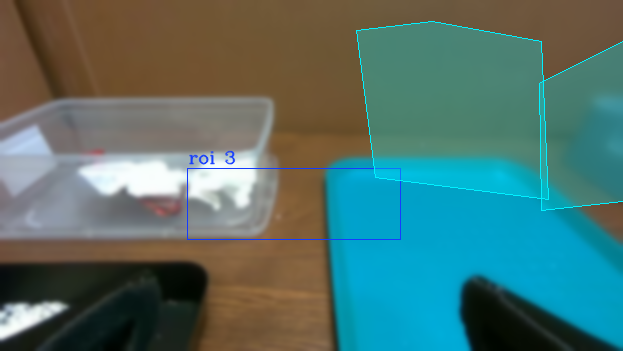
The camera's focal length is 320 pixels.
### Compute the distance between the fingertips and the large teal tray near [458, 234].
32.0 cm

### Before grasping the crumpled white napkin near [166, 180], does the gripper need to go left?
yes

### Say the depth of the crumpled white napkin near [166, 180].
32.2 cm

